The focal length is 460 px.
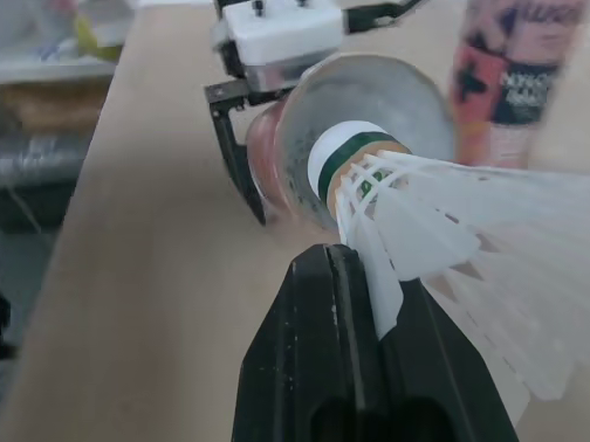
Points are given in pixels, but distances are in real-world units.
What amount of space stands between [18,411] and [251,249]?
0.14m

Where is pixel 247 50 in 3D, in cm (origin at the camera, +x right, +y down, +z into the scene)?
(-2.1, -7.4, 20.1)

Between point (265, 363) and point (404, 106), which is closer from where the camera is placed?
point (265, 363)

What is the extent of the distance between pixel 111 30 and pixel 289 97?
837 mm

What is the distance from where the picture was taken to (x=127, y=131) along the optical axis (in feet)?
1.27

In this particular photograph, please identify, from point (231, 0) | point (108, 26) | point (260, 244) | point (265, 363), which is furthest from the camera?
point (108, 26)

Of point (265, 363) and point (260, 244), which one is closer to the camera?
point (265, 363)

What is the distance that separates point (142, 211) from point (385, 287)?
0.27 m

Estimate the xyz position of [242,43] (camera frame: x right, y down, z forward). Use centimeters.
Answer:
(-2.3, -7.7, 20.0)

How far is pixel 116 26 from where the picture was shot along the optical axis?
2.847 feet

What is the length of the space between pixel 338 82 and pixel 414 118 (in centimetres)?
3.2

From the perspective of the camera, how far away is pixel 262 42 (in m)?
0.20

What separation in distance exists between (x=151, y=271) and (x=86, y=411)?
84mm

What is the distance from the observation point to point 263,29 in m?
0.20

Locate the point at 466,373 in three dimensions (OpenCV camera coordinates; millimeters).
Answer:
(23, 20, 61)

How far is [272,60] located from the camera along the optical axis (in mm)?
206

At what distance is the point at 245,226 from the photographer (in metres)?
0.30

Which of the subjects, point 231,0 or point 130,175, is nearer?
point 231,0

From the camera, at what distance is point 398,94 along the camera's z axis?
170 millimetres

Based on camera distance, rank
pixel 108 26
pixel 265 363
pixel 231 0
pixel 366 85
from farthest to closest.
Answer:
pixel 108 26, pixel 231 0, pixel 366 85, pixel 265 363

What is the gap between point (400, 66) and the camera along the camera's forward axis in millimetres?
167

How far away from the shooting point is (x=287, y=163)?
182 mm

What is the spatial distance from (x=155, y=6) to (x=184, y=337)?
53.7 centimetres
